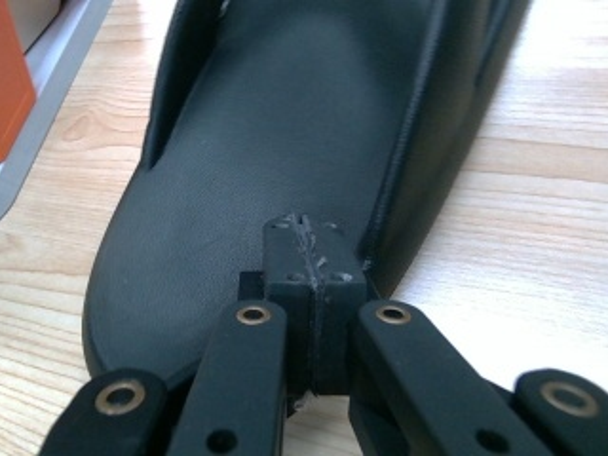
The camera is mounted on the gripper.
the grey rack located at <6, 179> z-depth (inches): 6.6
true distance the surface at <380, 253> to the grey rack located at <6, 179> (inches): 6.5
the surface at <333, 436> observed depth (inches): 4.6
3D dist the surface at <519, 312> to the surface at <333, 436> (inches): 2.5
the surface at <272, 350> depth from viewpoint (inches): 2.4
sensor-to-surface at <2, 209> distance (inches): 6.6
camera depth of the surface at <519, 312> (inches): 4.9
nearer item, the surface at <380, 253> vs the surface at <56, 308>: surface at <380, 253>
